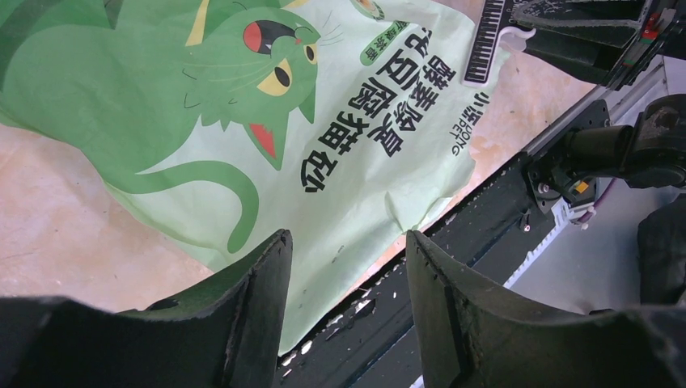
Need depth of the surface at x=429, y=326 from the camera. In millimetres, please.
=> ~106 mm
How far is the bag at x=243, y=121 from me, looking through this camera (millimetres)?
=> ~206 mm
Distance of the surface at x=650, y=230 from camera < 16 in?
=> nope
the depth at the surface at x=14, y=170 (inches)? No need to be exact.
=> ~8 in
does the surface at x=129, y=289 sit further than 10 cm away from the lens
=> yep
